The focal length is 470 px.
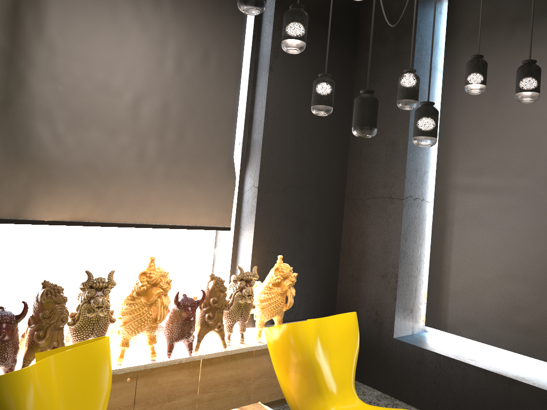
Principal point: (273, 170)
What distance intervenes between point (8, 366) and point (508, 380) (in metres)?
3.20

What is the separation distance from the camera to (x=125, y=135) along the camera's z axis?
3.47 m

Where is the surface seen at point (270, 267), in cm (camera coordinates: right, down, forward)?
(-3, 84, 408)

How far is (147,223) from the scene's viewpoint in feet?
11.8

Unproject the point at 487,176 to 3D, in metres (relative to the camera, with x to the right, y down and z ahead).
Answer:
(1.84, 0.05, 4.06)

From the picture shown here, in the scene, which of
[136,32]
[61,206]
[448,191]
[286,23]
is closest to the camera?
[286,23]

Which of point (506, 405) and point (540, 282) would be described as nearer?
point (506, 405)

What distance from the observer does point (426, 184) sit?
4.40 meters

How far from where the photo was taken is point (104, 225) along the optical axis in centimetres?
337

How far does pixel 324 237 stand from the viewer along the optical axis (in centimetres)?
452

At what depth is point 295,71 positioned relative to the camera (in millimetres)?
4247

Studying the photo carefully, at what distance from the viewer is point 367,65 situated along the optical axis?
15.3 feet

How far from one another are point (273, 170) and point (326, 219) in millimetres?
813

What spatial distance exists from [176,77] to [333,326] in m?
2.20

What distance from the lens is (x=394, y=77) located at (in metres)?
4.39

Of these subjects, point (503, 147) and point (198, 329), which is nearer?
point (198, 329)

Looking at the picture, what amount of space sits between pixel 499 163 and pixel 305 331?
2307 mm

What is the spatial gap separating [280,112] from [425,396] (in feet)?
8.63

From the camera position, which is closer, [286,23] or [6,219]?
[286,23]

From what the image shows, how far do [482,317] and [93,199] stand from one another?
10.7ft

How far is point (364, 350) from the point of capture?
432 cm

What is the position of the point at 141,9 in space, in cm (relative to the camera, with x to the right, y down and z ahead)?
(-99, -121, 353)

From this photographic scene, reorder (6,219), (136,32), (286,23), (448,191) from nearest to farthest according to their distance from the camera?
(286,23) < (6,219) < (136,32) < (448,191)
